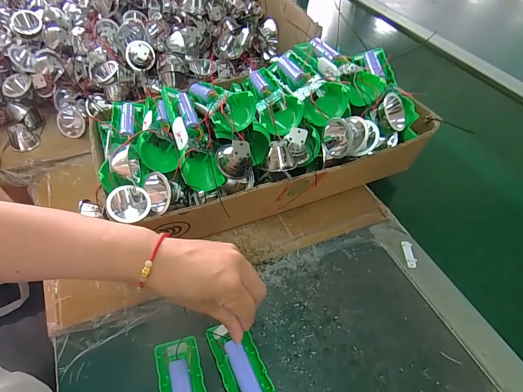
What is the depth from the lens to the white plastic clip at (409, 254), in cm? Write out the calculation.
Edges: (405, 241), (413, 268)
Real span across the line of sight ≈ 3.5 cm
Span in pixels = √((413 - 405)² + (268 - 241)²) = 28 px
Focal length ≈ 320 px
Distance = focal length · real span / span in pixels = 320 · 3.5 / 28 = 40.0 cm
